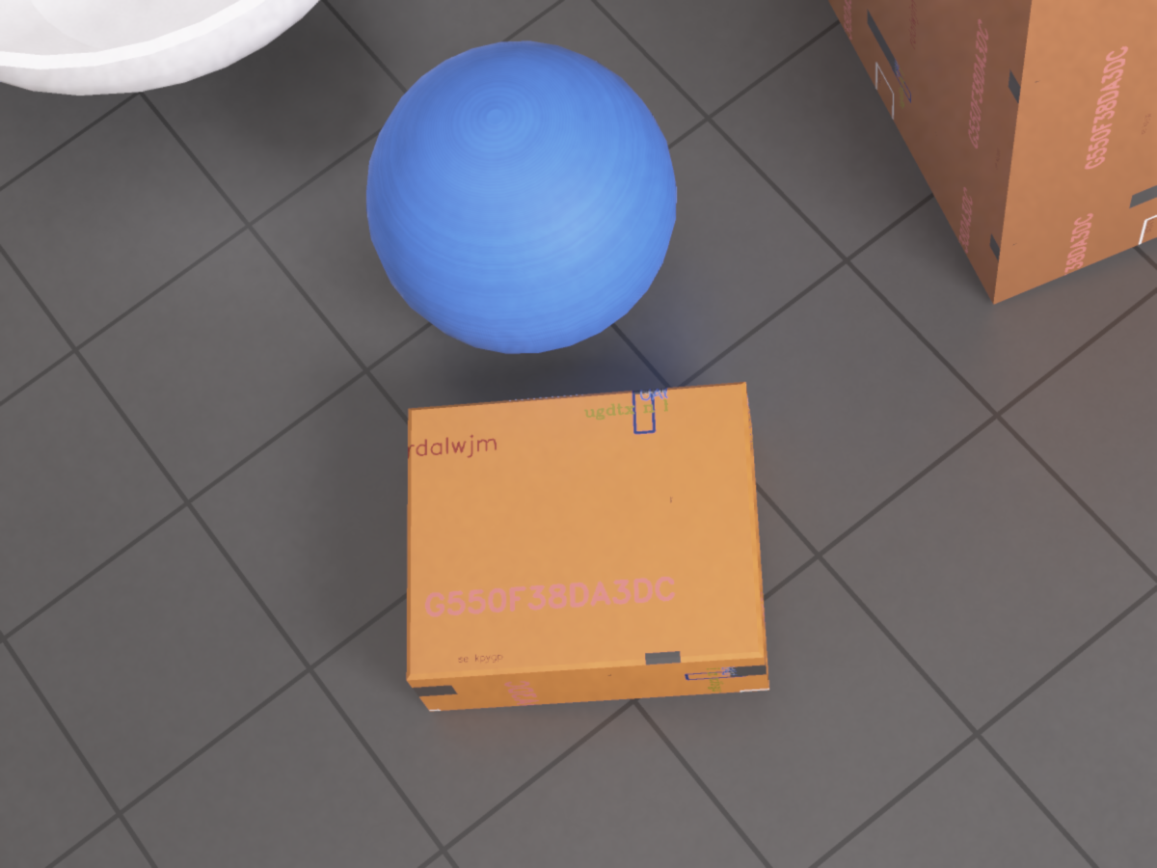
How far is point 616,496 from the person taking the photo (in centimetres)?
35.4

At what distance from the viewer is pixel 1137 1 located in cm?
30.3

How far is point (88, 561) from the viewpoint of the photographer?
386 millimetres

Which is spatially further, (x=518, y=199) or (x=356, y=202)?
(x=356, y=202)

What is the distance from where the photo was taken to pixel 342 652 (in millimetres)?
372

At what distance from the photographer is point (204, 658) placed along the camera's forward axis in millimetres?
375

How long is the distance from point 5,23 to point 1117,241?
23.2cm

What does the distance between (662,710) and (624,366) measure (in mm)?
68

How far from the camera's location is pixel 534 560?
35.1cm

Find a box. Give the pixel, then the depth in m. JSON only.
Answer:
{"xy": [583, 549], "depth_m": 0.350}

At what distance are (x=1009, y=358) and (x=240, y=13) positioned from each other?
0.516 feet

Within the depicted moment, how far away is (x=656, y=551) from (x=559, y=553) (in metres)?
0.017

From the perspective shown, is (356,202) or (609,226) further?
(356,202)

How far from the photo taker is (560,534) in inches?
13.86

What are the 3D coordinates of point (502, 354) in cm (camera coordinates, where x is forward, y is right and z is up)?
(39.2, -1.5, 1.5)

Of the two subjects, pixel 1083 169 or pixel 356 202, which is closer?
pixel 1083 169

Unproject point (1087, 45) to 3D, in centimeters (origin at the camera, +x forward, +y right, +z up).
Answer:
(30.9, 7.8, 5.9)

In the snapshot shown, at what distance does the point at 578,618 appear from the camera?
0.346 metres
